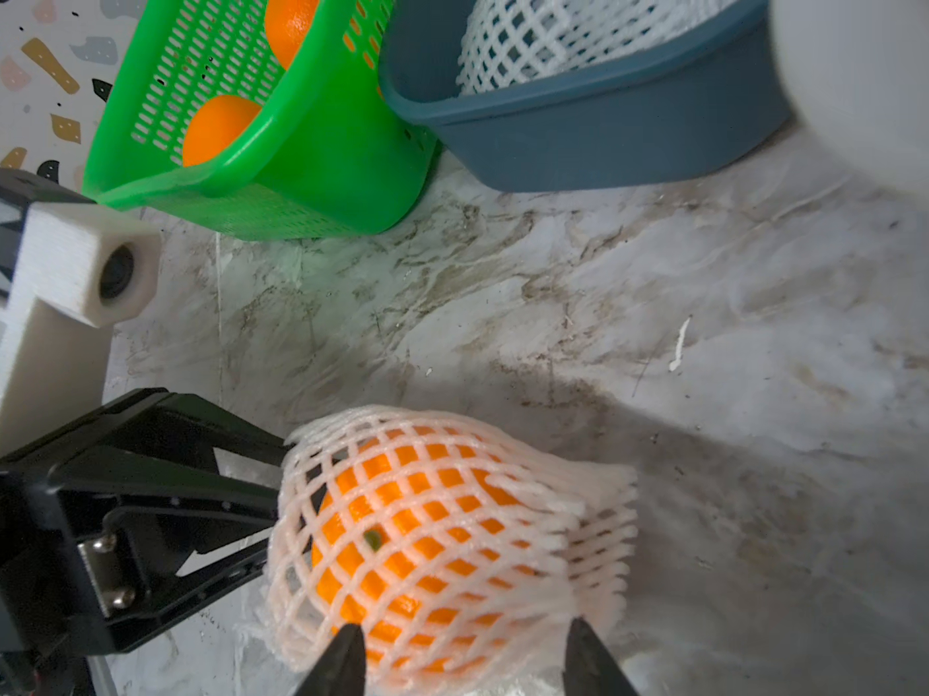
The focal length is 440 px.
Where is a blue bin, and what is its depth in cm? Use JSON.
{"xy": [652, 117], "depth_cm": 13.9}
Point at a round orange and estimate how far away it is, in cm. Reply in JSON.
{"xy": [224, 117], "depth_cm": 28.3}
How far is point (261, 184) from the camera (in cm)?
20.1
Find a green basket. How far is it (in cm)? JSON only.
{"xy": [321, 171], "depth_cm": 20.2}
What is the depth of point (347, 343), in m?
0.256
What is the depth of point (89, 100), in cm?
52.0
